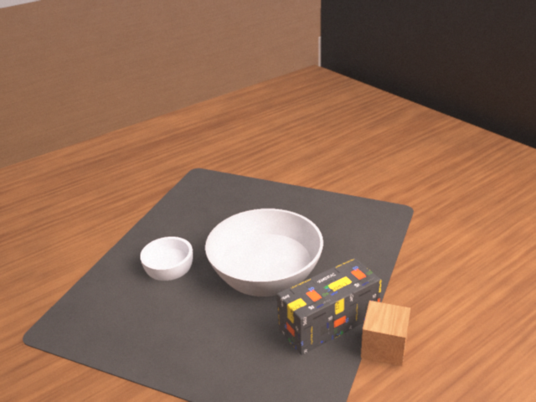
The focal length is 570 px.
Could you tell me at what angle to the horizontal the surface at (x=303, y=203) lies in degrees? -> 0°
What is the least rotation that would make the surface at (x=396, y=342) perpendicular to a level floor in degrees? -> 0°
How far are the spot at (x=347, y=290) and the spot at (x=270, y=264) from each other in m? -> 0.128 meters
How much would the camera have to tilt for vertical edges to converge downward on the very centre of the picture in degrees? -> 56°
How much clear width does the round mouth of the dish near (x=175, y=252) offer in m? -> 0.053 meters
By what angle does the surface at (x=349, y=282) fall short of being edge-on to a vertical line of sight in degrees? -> 90°
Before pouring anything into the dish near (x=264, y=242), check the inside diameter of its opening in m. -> 0.127 meters
